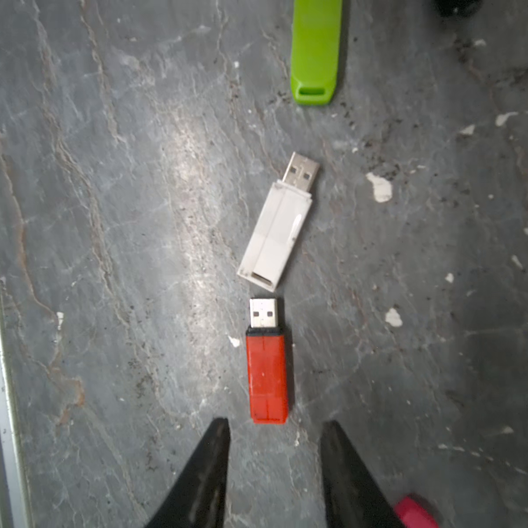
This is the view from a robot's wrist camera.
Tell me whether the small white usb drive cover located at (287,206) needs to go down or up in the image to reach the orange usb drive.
down
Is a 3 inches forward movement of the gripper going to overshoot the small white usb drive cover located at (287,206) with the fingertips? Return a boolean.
true
